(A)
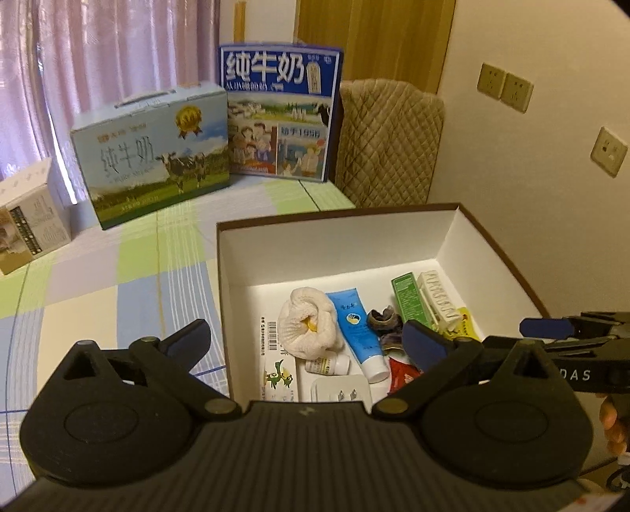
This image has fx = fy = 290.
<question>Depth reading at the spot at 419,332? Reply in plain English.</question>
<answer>Close to 12 cm.</answer>
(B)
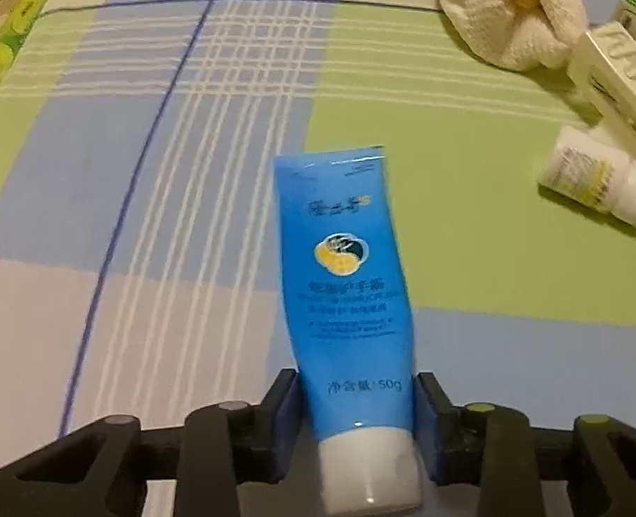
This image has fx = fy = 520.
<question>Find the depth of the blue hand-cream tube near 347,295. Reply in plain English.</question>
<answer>Maybe 16 cm.</answer>
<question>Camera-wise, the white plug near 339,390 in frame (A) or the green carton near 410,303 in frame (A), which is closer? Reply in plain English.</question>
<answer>The white plug sits closer.</answer>
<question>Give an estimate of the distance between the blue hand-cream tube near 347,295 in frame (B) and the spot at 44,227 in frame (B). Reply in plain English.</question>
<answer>I'd say 14 cm.</answer>
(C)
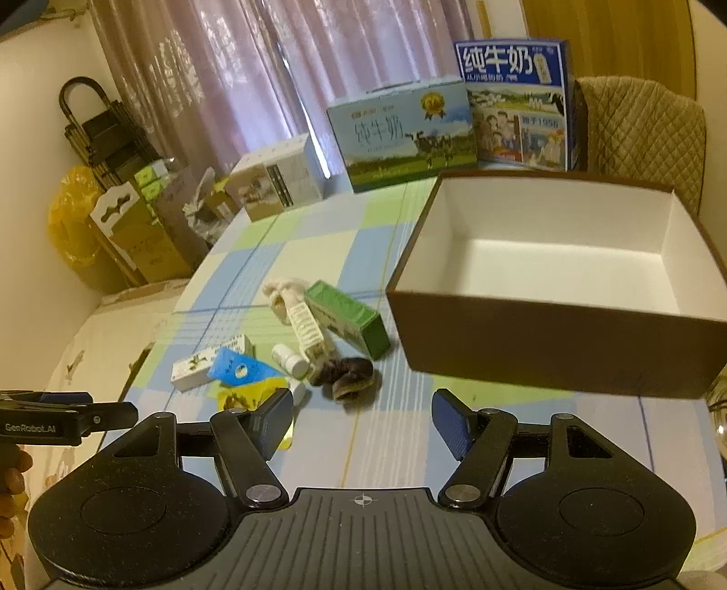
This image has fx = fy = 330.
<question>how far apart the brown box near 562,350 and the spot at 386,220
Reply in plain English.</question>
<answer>It's about 41 cm.</answer>
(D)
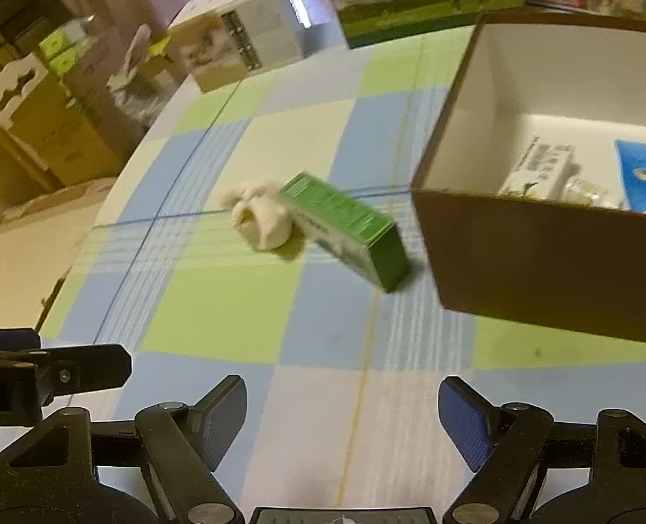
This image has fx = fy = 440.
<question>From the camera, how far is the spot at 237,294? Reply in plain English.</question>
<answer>The depth is 39 cm.</answer>
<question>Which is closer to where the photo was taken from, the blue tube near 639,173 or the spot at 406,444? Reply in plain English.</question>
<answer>Going with the spot at 406,444.</answer>
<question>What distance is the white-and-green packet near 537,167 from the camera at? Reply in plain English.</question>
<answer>Depth: 33 cm.</answer>
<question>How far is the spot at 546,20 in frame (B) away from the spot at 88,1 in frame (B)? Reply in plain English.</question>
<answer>Approximately 27 cm.</answer>
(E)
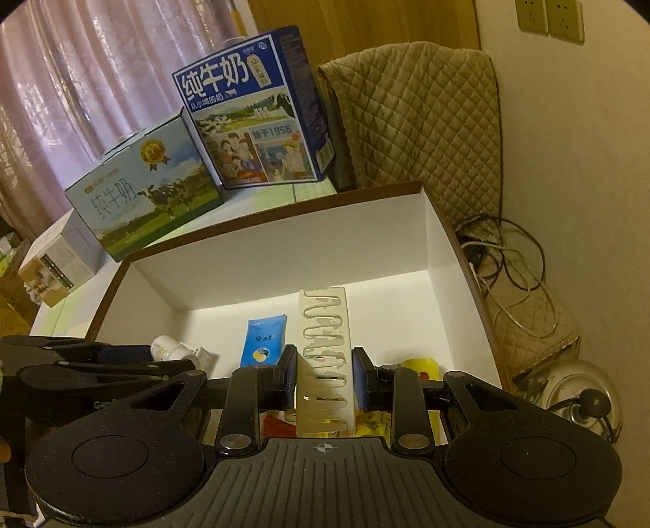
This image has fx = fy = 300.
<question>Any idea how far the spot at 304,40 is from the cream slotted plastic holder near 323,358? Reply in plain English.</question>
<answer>They're about 59 cm apart.</answer>
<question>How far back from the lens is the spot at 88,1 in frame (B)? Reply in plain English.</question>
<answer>About 28 cm from the camera.</answer>
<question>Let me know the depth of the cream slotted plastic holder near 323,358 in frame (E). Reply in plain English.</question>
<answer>13 cm, roughly.</answer>
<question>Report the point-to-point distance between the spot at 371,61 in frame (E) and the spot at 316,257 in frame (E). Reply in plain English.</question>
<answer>Somewhere around 44 cm.</answer>
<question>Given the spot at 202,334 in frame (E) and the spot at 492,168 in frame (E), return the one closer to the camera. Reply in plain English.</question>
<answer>The spot at 202,334 in frame (E) is in front.</answer>
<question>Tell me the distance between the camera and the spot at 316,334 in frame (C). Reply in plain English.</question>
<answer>I'd say 38 cm.</answer>
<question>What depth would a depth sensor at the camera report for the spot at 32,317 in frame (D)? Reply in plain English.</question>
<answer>It's 98 cm away.</answer>
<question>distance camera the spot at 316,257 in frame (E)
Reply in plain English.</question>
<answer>Somewhere near 31 cm.</answer>
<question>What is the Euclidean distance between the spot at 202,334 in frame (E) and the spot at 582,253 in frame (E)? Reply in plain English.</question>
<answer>72 cm or so.</answer>
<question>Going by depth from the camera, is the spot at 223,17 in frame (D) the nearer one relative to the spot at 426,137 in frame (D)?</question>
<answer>No</answer>
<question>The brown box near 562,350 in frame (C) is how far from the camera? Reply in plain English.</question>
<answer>Estimated at 25 cm.</answer>
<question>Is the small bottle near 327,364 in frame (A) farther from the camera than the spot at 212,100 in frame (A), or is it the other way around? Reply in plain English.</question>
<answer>the spot at 212,100 in frame (A)</answer>
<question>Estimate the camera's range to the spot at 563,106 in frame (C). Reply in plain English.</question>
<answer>Its depth is about 46 cm.</answer>
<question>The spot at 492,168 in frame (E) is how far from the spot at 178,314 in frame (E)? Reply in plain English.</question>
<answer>It comes to 76 cm.</answer>
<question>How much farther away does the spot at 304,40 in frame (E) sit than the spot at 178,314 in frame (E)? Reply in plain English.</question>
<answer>My estimate is 7 cm.</answer>
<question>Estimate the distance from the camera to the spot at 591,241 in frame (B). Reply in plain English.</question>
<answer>Estimated at 19 cm.</answer>
